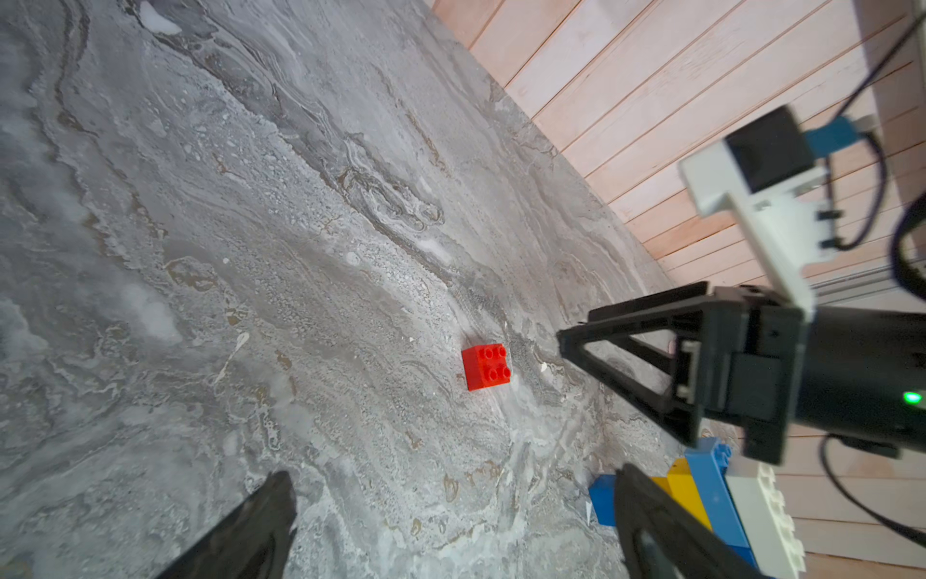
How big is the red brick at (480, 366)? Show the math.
Real size ≈ 3.6 cm
Opposite edges: (464, 370), (506, 361)
Size in the image = √((506 - 464)² + (370 - 361)²) = 43 px
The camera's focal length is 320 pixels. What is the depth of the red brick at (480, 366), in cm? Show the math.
Distance from the camera = focal length · real size / size in the image = 320 · 3.6 / 43 = 26.8 cm
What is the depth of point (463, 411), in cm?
25.3
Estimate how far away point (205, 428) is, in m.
0.157
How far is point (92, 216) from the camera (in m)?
0.156
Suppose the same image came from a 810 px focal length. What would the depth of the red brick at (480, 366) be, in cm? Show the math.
Distance from the camera = focal length · real size / size in the image = 810 · 3.6 / 43 = 67.8 cm
